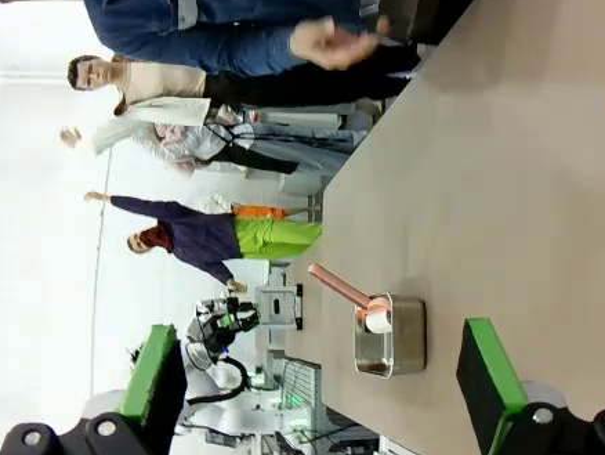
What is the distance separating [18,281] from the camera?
5.06 m

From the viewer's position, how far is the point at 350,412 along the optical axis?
103.9cm

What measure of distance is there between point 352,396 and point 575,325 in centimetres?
70.0

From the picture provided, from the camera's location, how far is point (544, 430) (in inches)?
3.45

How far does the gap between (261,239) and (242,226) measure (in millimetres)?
174

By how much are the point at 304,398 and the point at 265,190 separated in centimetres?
389.2

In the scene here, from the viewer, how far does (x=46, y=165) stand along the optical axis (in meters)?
5.28

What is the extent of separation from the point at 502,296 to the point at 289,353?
8.793 feet

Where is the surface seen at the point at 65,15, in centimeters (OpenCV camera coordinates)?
(-232.6, -200.5, 418.2)

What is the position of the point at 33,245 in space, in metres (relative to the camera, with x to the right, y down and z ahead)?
(-3.067, 0.235, 5.163)

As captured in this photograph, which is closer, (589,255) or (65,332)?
(589,255)

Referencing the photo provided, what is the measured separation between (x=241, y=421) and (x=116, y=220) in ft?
12.89

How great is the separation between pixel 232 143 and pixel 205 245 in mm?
825

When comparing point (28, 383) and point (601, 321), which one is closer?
point (601, 321)

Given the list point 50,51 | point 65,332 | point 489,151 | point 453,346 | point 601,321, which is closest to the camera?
point 601,321

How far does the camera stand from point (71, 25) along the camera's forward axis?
4329 mm

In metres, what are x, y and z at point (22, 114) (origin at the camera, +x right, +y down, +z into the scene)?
(-3.340, -1.294, 5.212)

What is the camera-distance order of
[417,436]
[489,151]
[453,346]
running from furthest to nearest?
[417,436], [453,346], [489,151]

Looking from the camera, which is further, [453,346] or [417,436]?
[417,436]

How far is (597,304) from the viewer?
1.189 feet

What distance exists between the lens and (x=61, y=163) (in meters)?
5.34

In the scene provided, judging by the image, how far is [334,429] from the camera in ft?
7.17

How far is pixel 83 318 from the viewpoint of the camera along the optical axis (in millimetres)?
5265
